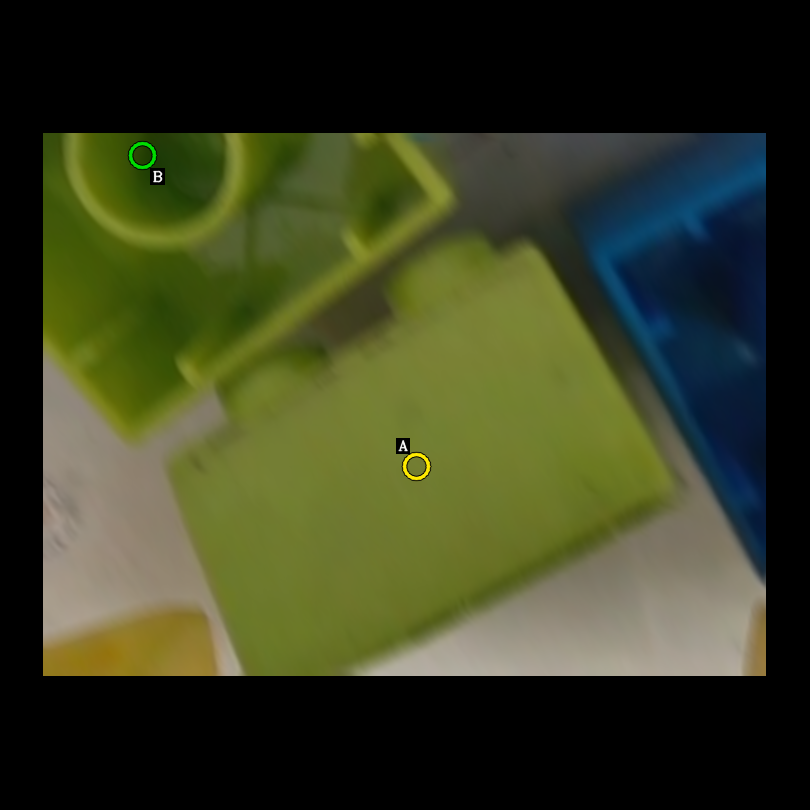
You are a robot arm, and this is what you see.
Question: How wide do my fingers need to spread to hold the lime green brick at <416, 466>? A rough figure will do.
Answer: 2 cm

